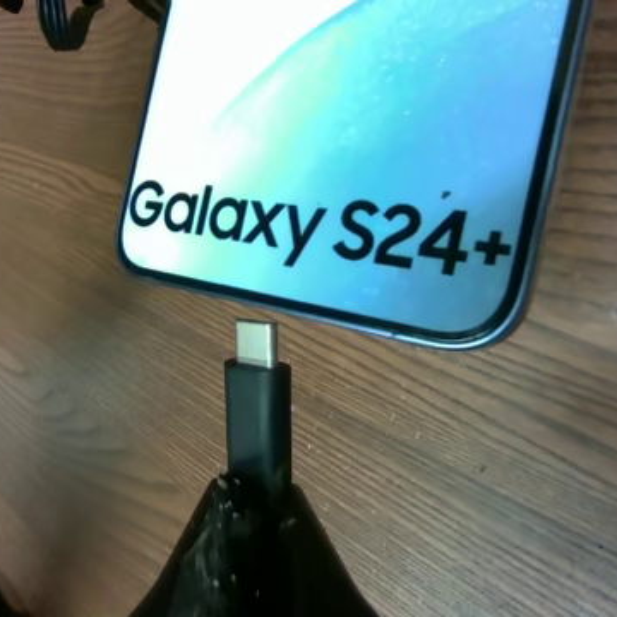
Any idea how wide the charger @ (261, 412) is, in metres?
Approximately 0.010 m.

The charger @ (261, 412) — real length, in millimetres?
That's around 26 mm.

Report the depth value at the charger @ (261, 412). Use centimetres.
Somewhere near 8.8 cm.

